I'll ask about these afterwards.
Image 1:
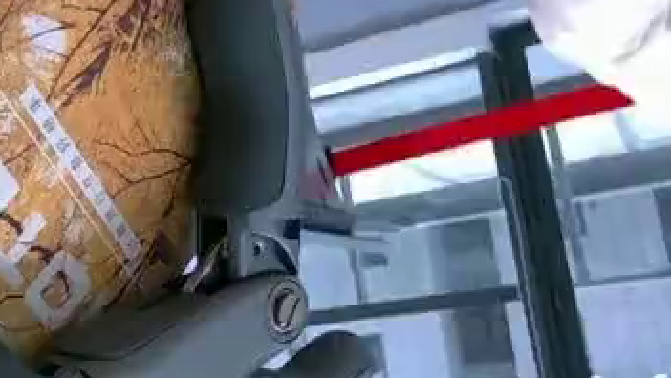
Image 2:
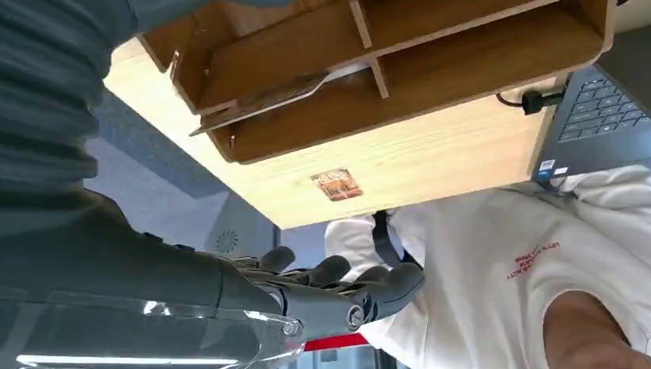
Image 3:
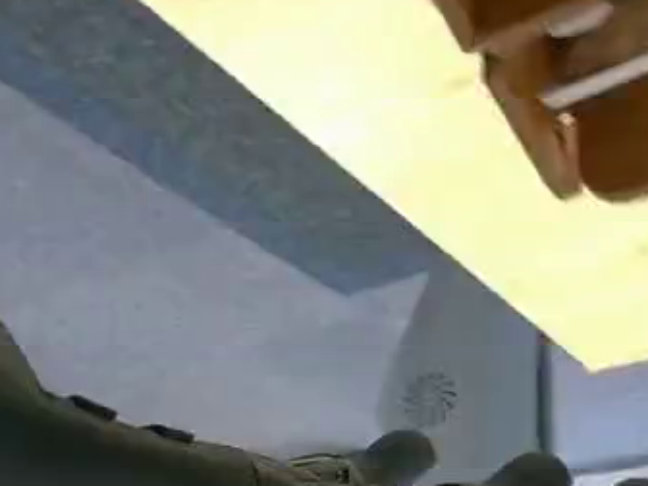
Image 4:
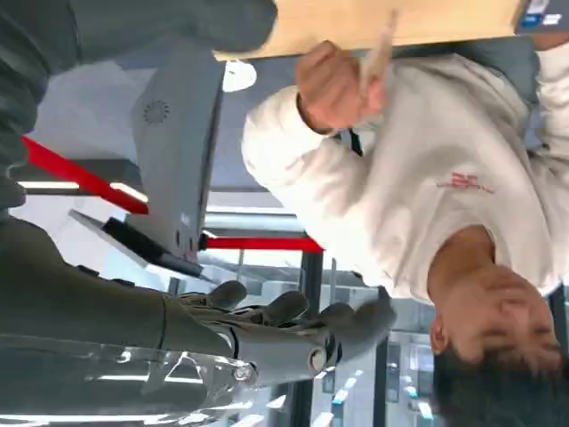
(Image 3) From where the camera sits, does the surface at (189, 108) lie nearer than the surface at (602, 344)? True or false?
false
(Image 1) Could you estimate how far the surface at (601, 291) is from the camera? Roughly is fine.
~3.5m
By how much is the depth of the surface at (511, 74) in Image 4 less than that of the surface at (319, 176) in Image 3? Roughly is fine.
1.0m
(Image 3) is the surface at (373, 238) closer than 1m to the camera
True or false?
false
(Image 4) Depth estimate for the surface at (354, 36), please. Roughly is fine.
~0.5m
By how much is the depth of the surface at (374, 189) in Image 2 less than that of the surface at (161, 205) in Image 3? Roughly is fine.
1.4m
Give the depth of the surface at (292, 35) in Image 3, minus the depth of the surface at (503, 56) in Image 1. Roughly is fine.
-3.5m
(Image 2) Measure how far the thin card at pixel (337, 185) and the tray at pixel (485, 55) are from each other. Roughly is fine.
~0.4m
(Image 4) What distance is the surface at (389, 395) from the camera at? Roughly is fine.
~3.2m
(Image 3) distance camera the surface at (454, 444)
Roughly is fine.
~1.3m
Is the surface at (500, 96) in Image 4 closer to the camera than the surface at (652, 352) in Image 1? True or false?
true
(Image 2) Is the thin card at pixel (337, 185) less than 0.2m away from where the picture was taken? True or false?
false
